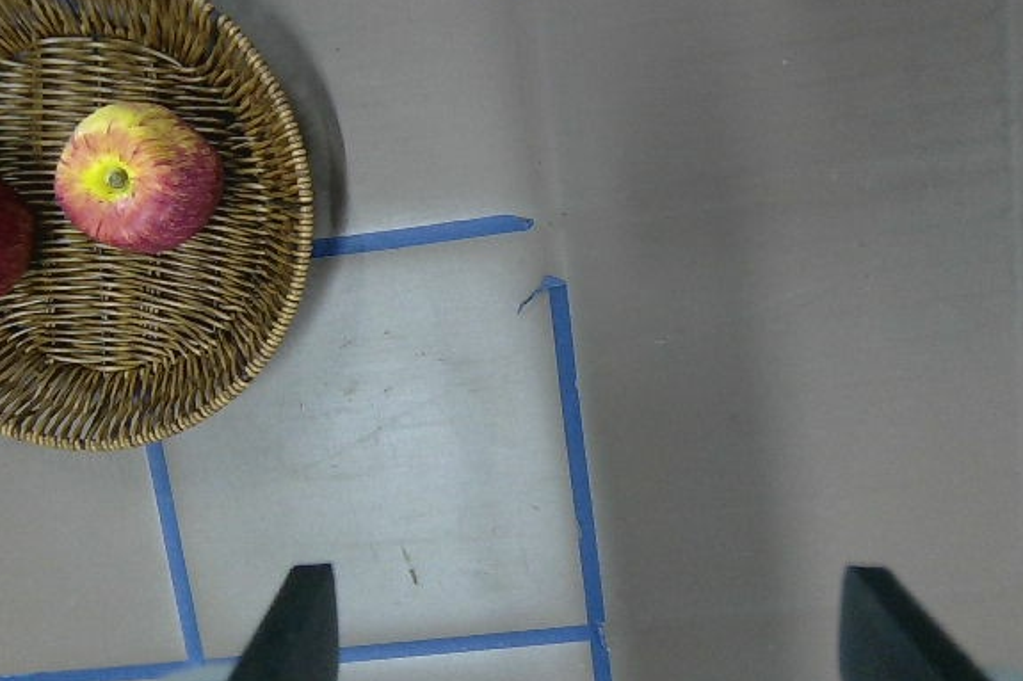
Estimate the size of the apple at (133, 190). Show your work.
Real size ≈ 6.7 cm
Endpoints: (107, 243), (172, 112)
Apparent size = sqrt((172 - 107)^2 + (243 - 112)^2) = 146 px
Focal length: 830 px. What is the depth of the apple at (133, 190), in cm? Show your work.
Distance from the camera = focal length * real size / apparent size = 830 * 6.7 / 146 = 38.1 cm
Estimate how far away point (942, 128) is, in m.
0.418
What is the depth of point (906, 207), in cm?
42.6
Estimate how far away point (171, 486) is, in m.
0.472
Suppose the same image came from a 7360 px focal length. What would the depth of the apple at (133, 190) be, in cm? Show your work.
Distance from the camera = focal length * real size / apparent size = 7360 * 6.7 / 146 = 337.8 cm
